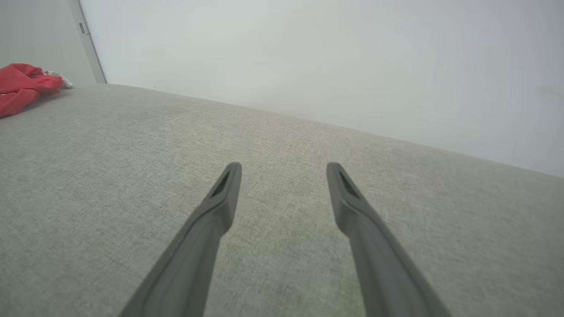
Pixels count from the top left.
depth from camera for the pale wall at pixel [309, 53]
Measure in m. 0.446 metres
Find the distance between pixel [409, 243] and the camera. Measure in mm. 129 millimetres
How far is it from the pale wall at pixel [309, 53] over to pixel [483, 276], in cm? 44.2 centimetres
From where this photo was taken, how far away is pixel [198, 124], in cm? 26.4 centimetres
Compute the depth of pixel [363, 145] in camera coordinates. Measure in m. 0.241 metres
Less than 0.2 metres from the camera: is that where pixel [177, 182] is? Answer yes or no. yes
